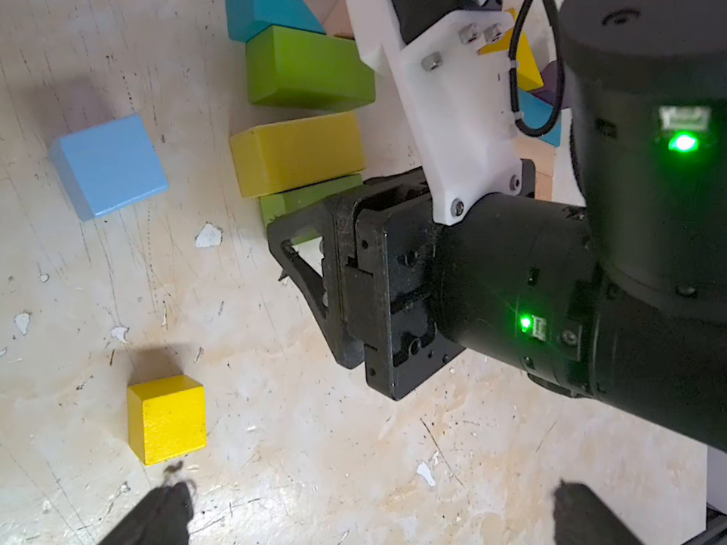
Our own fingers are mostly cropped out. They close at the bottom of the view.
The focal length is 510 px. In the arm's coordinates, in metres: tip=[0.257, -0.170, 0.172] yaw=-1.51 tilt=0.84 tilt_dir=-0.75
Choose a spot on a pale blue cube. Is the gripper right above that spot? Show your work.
Pale blue cube: pixel (109, 164)
Spot straight below the gripper: (131, 375)
Offset right in the image ~ -0.018 m
Offset up in the image ~ 0.080 m
Image right, in the arm's axes = (cos(yaw), sin(yaw)) = (cos(-1.51), sin(-1.51)) = (0.061, -0.998)
Image up, in the arm's axes = (-sin(yaw), cos(yaw)) = (0.998, 0.061)
Move = offset right * image right + offset up * image up = -0.018 * (0.061, -0.998) + 0.080 * (0.998, 0.061) = (0.079, 0.023) m
Goal = tip + move = (0.257, -0.170) + (0.079, 0.023) = (0.336, -0.147) m
Length of the move = sqrt(0.079**2 + 0.023**2) = 0.082 m
Lined up (within 0.02 m)? 0.082 >= 0.02, so no
